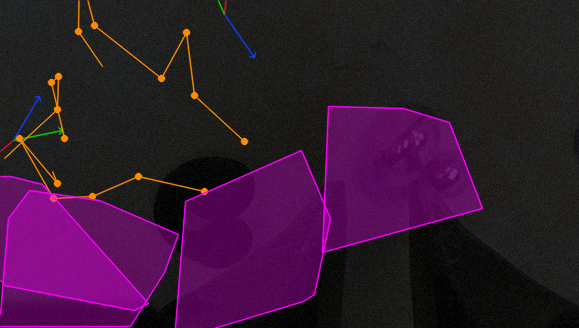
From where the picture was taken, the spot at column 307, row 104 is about 5.6 inches away.
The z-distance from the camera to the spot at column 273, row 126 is 5.6 inches.
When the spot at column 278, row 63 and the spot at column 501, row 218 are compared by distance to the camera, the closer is the spot at column 278, row 63.
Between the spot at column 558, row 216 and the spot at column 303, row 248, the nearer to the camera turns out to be the spot at column 303, row 248.
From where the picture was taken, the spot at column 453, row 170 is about 6.0 inches away.
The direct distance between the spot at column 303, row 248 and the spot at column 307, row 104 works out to 1.9 inches.
